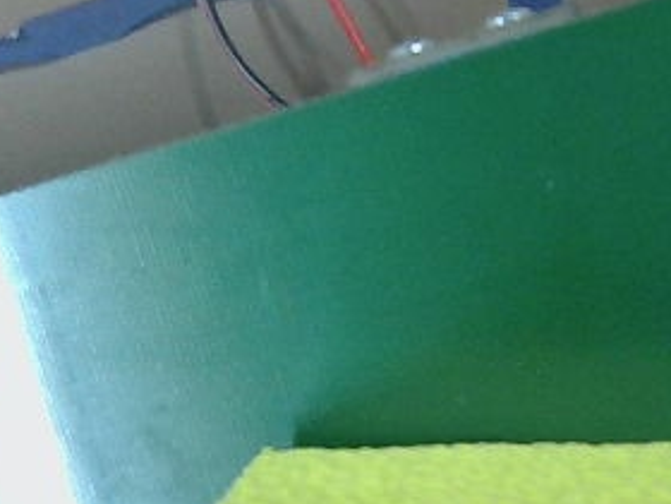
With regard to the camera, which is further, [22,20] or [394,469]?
[22,20]

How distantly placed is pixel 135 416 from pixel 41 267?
0.026 meters

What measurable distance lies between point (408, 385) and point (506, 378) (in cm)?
1.4

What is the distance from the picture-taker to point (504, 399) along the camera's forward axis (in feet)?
0.498

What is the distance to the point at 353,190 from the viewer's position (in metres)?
0.156

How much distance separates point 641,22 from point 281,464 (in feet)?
0.245

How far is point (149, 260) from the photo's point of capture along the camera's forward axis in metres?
0.165

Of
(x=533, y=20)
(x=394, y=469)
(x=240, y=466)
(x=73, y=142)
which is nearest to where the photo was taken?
(x=394, y=469)

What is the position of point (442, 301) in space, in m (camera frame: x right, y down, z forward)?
(0.015, 0.007, 0.154)

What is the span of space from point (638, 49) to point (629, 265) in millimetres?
28

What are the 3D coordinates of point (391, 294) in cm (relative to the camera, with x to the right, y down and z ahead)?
(0.8, 0.6, 15.5)

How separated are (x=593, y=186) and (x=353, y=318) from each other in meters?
0.038

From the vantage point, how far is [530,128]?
0.149 metres

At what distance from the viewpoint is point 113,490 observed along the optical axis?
0.168 m

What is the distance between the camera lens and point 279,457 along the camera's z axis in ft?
0.493

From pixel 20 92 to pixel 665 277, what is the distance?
5.98 inches

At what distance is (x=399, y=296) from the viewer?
0.155 m

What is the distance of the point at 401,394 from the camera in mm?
156

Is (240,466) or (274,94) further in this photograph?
(274,94)

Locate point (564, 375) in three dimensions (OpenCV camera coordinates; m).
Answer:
(0.031, 0.017, 0.150)

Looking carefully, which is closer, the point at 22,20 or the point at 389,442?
the point at 389,442

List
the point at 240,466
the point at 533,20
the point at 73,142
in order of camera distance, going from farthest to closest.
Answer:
the point at 73,142
the point at 533,20
the point at 240,466

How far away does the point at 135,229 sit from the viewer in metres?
0.165
